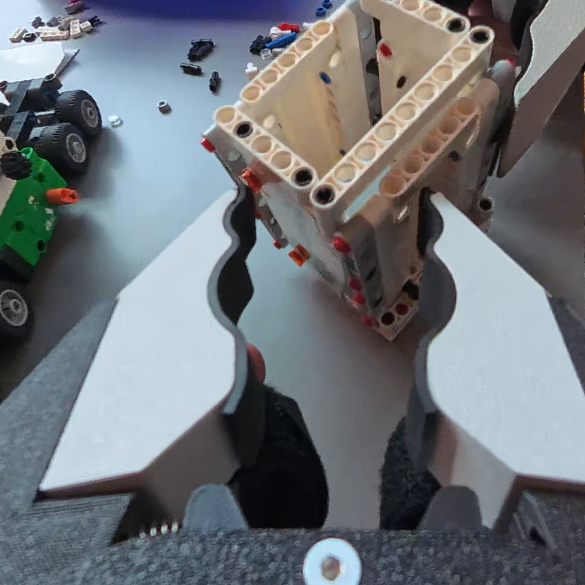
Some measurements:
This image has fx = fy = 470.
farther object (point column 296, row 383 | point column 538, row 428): Point column 296, row 383
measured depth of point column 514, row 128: 14.4 cm
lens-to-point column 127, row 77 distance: 34.7 cm
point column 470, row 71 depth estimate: 11.9 cm
